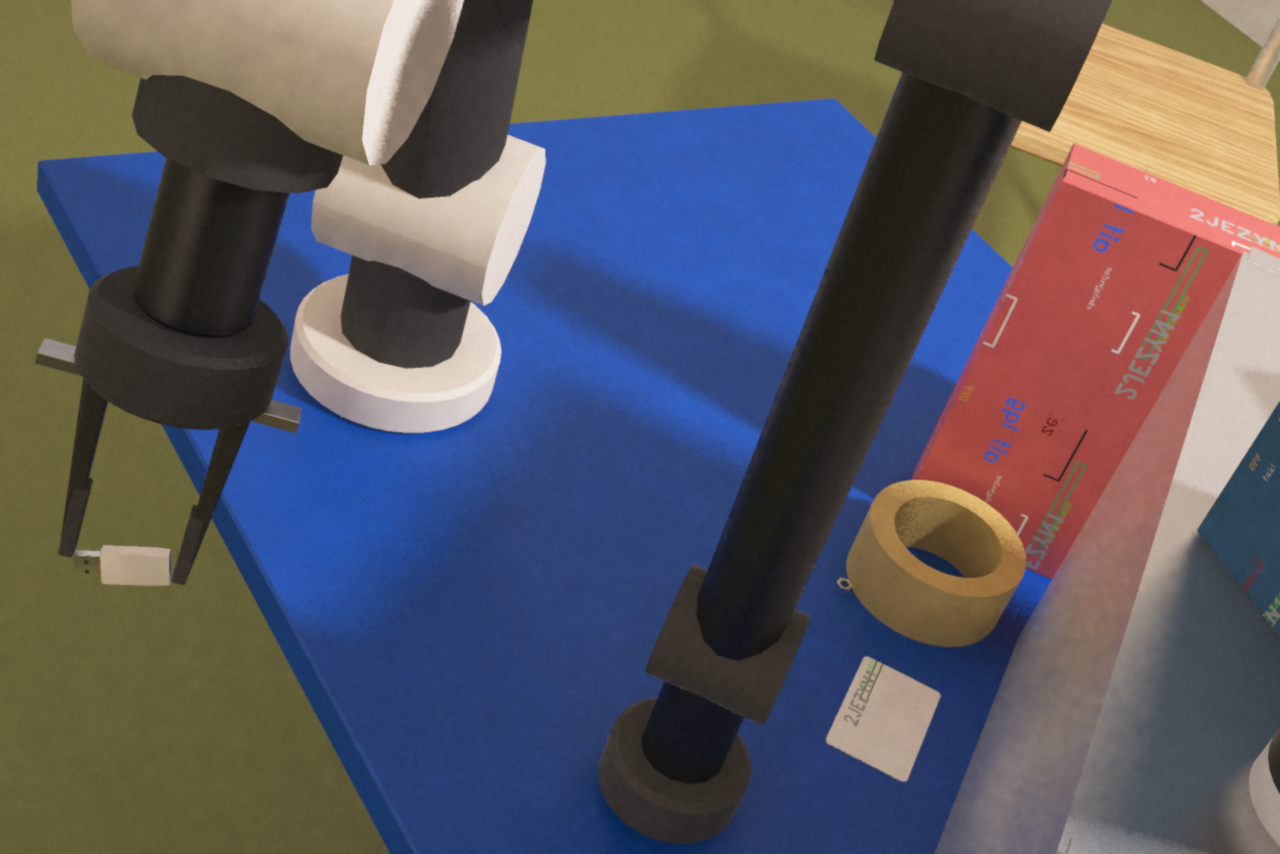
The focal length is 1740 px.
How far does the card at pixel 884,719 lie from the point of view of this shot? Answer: 1078 millimeters
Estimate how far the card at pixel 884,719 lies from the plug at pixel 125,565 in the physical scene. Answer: 497 millimeters
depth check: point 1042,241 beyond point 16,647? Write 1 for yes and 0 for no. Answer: 0
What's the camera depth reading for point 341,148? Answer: 660 millimeters
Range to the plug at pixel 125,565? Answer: 787 millimeters
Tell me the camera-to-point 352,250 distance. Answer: 1113 millimeters
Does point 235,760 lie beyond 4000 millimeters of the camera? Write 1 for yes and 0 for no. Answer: 0
